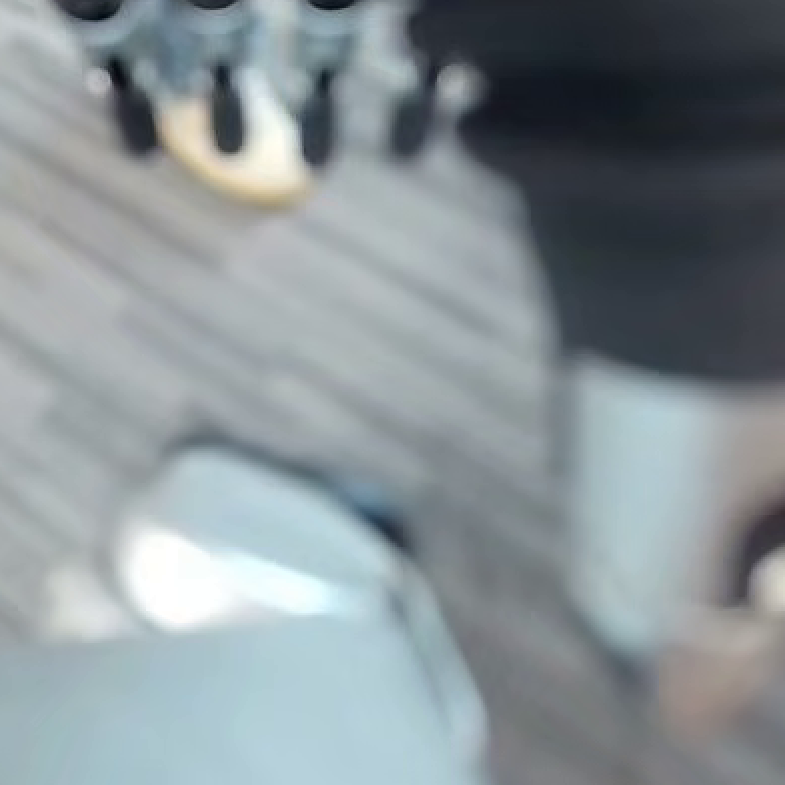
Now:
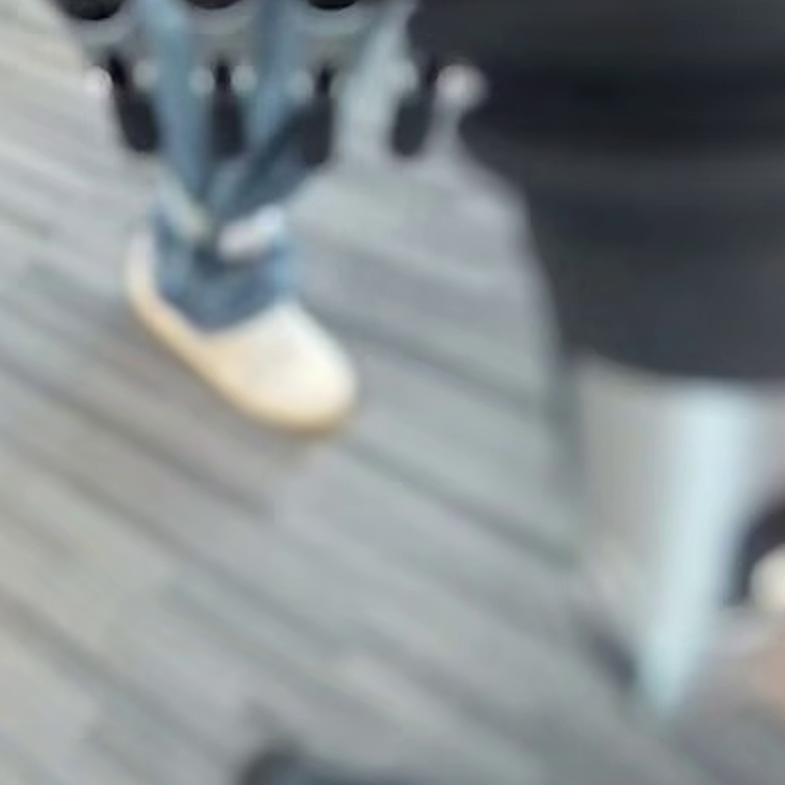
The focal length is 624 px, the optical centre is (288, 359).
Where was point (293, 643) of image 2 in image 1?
[231, 363]
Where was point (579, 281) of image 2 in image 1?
on the gripper
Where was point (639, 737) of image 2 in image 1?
[509, 450]
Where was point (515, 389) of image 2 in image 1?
[453, 189]
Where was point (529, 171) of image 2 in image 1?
on the gripper
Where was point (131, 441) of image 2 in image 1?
[100, 197]
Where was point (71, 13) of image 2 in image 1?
on the gripper
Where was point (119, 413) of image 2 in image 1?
[90, 173]
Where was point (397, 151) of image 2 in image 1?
on the gripper
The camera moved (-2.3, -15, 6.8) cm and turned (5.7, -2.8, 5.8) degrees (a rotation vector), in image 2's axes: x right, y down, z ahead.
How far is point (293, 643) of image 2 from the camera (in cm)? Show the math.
In image 1: (231, 363)
Lens distortion: small
Without the rotation = (231, 363) rotated by (-5.7, 2.8, -5.8) degrees = (265, 429)
Disparity in y = 429 - 643 = -214 px
Pixels from centre = 429 - 359 = 70 px
Depth = (focal length · move down - pixels from centre · move ahead) / disparity = (624 · (-15) - 70 · 6.8) / (-214) = (-9360 - 476) / (-214) = -9836 / (-214) = 46.0 cm
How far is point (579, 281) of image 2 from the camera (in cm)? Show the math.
In image 1: it moves with the camera, so can't triangulate
Estimated depth ≈ 9.2 cm
